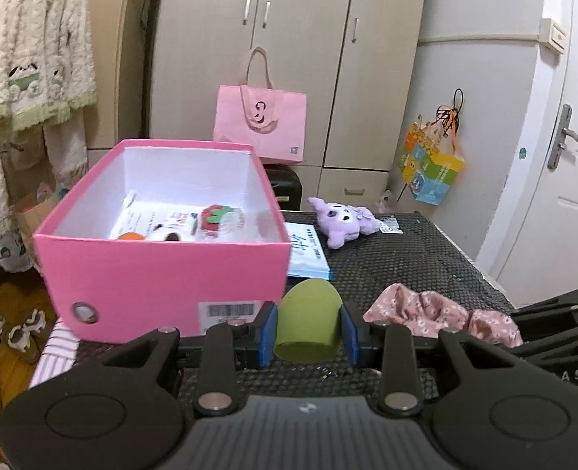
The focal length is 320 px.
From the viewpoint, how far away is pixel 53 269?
0.642 ft

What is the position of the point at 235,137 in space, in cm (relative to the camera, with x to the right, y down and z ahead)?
(-18.1, -32.8, 102.5)

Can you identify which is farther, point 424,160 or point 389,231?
point 424,160

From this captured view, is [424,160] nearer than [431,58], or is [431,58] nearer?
[424,160]

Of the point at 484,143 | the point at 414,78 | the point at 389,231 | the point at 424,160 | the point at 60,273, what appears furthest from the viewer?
the point at 414,78

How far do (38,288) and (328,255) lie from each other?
1.35m

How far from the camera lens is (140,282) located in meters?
0.22

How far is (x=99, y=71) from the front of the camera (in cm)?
96.2

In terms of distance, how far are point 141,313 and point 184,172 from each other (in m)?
0.28

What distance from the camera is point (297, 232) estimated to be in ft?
1.48

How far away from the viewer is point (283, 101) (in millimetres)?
1049

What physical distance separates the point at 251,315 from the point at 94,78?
114.1 cm

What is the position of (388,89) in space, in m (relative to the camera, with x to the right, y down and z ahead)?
(0.415, -0.617, 1.203)

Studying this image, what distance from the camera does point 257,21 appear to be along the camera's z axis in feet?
3.12

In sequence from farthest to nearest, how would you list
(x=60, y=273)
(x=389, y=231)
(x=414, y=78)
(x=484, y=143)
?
1. (x=414, y=78)
2. (x=484, y=143)
3. (x=389, y=231)
4. (x=60, y=273)

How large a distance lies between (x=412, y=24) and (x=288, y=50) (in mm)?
570

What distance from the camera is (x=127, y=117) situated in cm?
116.2

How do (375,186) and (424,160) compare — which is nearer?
(424,160)

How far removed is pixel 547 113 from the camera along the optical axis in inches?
25.74

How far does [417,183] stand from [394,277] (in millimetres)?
736

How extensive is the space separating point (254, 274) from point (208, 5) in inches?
42.66

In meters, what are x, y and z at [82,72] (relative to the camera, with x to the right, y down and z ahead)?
(-0.736, -0.568, 0.832)

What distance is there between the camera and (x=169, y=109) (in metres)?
1.03
